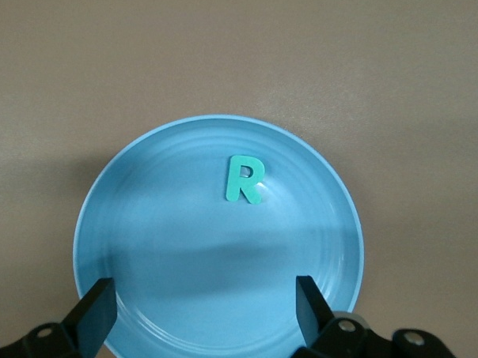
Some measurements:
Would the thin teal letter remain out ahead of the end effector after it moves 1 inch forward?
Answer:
yes
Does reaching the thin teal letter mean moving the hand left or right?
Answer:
right
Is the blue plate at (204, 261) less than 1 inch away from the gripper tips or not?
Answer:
no
